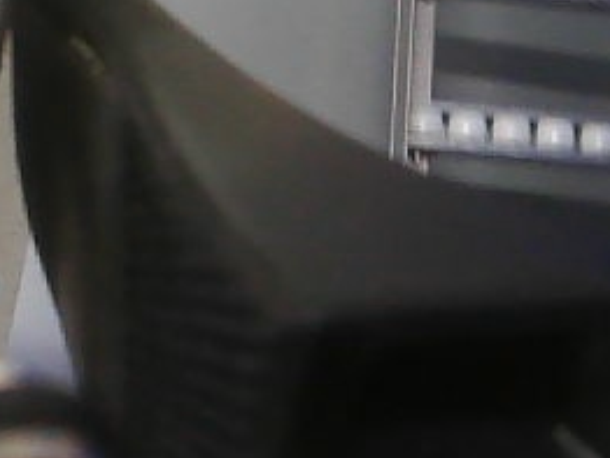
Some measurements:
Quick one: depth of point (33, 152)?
The depth is 11.5cm.
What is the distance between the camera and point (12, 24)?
I'd say 11.0cm.
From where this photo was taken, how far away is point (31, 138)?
Estimated at 11.6cm.
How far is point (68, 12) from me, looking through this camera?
Somewhere near 10.2cm.
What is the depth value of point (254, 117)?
Looks like 8.6cm.
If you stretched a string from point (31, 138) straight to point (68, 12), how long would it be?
Approximately 1.8cm.
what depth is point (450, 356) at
Looks like 6.3cm.
